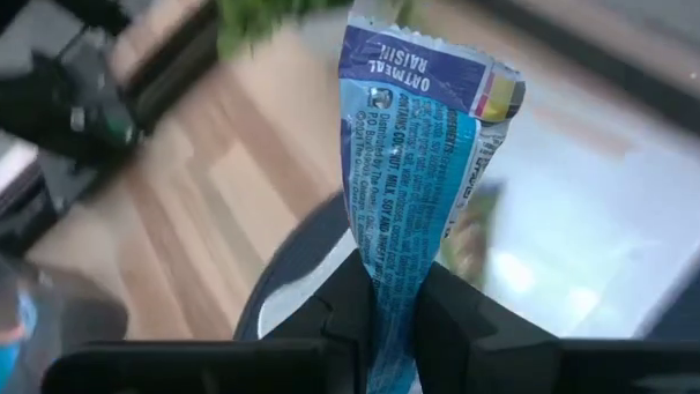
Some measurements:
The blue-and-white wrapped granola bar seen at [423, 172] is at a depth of 7 cm.
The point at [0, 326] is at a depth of 32 cm.
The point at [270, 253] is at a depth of 31 cm.
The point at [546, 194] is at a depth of 24 cm.
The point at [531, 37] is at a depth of 28 cm.
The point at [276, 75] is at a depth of 37 cm.
